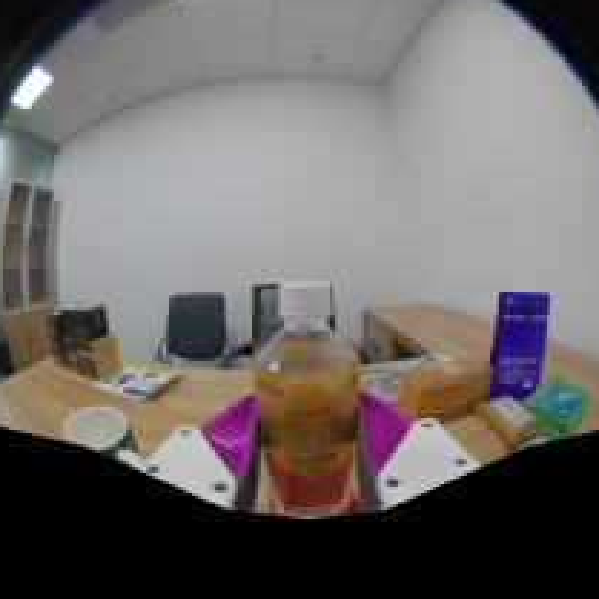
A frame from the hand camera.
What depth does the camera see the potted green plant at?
I can't spot any potted green plant.
Compute the depth of pixel (396, 299) in camera coordinates.
around 5.3 ft
Give me the depth of the bottle.
around 0.3 ft
what depth is pixel (342, 170) at
around 4.9 ft
